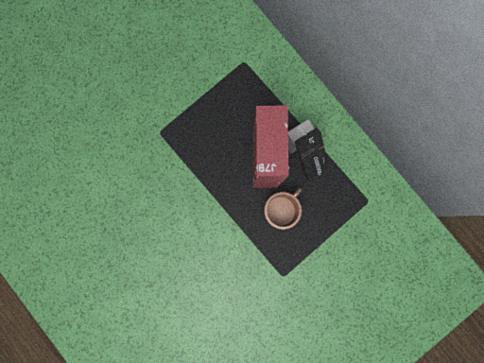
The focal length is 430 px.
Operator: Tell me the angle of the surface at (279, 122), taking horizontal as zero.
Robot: Around 0 deg
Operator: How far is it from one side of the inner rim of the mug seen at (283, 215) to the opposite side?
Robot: Around 68 mm
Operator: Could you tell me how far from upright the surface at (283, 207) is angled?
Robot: Around 90 deg
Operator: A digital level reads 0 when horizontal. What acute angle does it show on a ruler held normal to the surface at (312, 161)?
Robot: Around 33 deg
